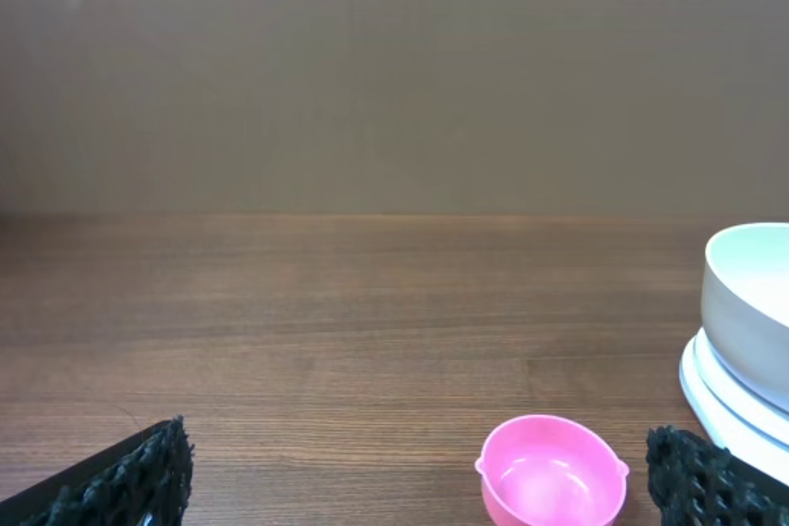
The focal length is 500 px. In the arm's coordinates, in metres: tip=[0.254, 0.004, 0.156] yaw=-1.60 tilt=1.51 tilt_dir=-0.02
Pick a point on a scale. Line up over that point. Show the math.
Scale: pixel (736, 427)
Where the gripper would land: below the image
Offset right in the image ≈ 0.182 m
Offset up in the image ≈ 0.144 m
Image right, in the arm's axes = (cos(yaw), sin(yaw)) = (cos(-1.60), sin(-1.60)) = (-0.029, -1.000)
Image up, in the arm's axes = (-sin(yaw), cos(yaw)) = (1.000, -0.029)
Move = offset right × image right + offset up × image up = 0.182 × (-0.029, -1.000) + 0.144 × (1.000, -0.029) = (0.139, -0.186) m
New position = tip + move = (0.254, 0.004) + (0.139, -0.186) = (0.393, -0.182) m
Length of the move = √(0.139² + (-0.186)²) = 0.232 m
Lined up to begin with (within 0.02 m)? 0.232 ≥ 0.02, so no
